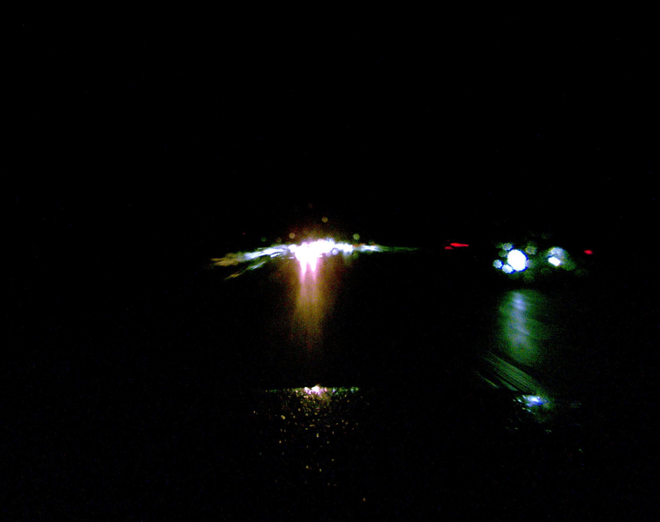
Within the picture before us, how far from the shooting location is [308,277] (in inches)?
556

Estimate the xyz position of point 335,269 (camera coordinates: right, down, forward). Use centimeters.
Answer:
(31, 56, 1762)

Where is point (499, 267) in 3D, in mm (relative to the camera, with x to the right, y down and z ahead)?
(6789, 254, 11658)

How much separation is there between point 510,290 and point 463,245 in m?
4.74

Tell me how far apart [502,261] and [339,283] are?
659 cm

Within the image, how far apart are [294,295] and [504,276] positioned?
8831mm

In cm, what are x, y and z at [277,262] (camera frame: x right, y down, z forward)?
(-507, 14, 2601)

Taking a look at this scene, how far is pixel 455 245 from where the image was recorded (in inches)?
536

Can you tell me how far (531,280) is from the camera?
443 inches

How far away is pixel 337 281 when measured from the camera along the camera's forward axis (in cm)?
1200

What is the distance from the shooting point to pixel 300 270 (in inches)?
711

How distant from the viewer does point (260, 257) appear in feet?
105

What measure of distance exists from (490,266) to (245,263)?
18152 millimetres

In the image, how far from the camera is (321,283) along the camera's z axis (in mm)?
11330

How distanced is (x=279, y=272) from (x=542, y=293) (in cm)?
1214

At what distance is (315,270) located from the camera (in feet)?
56.3

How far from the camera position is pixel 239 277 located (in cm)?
1433

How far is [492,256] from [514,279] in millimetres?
1150
